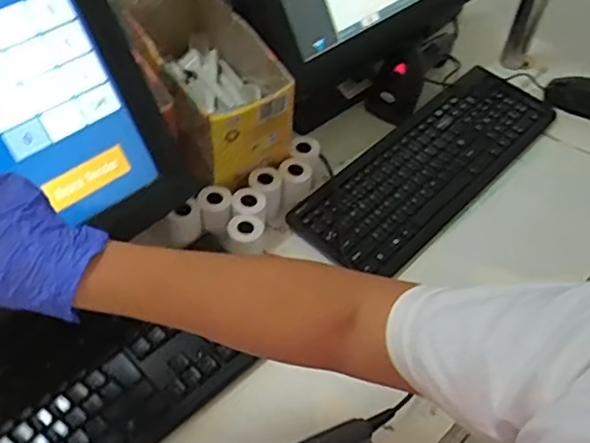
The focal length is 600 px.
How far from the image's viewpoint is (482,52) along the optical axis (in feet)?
3.606

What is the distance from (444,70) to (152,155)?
54.3 cm

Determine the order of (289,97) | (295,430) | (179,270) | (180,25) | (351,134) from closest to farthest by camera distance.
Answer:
(179,270) → (295,430) → (289,97) → (180,25) → (351,134)

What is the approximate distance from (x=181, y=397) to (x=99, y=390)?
0.078 m

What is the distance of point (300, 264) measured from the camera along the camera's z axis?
1.412 ft

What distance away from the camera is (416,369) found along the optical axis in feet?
1.131

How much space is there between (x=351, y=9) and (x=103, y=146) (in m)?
0.602

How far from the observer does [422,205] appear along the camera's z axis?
73.8 cm

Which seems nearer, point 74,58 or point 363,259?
point 74,58

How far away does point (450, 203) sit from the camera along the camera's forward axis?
75.3cm

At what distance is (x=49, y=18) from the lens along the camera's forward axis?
49.6 cm

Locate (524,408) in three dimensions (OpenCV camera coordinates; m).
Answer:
(0.106, 0.086, 0.279)

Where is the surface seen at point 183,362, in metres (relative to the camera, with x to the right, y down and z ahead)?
(-0.110, 0.139, 0.586)

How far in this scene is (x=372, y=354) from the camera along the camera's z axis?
0.404 m

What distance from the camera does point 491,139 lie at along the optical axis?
0.819m

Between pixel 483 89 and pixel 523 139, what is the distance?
9.1 centimetres

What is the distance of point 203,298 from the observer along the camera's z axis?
39.5cm

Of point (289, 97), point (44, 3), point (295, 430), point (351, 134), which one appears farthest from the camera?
point (351, 134)

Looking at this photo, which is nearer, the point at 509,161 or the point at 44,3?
the point at 44,3

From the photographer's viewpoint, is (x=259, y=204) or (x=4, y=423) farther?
(x=259, y=204)

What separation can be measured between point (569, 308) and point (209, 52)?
62.6cm

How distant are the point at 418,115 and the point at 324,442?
493 mm

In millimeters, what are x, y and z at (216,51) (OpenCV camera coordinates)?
(-102, -221, 791)
